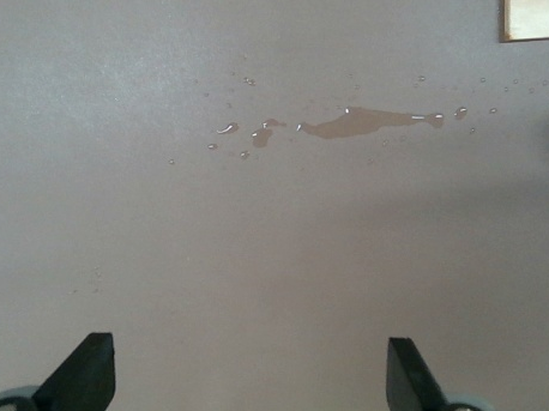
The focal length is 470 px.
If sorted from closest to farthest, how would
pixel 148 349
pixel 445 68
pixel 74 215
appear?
1. pixel 445 68
2. pixel 74 215
3. pixel 148 349

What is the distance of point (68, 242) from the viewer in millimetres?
636

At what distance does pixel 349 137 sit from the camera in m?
0.60

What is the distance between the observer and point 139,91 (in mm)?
591

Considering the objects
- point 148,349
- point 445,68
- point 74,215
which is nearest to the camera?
point 445,68

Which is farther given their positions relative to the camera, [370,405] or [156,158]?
[370,405]

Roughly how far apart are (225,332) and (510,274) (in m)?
0.41

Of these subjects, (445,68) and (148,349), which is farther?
(148,349)

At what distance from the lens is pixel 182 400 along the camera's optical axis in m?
0.69

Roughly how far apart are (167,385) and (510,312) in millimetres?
500

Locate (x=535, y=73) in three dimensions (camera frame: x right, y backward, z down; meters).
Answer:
(0.335, -0.582, -0.169)

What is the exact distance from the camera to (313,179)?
0.61 meters

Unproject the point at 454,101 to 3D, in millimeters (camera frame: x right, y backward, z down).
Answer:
(233, -591, -135)

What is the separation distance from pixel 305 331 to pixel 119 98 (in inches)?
15.86

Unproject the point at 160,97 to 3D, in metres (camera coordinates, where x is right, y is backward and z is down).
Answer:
(-0.147, -0.593, -0.139)

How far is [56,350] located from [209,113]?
0.40 meters

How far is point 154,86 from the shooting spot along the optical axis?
1.934 ft

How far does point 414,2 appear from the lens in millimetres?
564

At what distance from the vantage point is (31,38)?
57.7cm

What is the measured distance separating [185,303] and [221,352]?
0.292ft

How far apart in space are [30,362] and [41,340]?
3.8cm

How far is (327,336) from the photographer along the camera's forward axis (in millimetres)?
663

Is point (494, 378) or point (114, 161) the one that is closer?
point (114, 161)
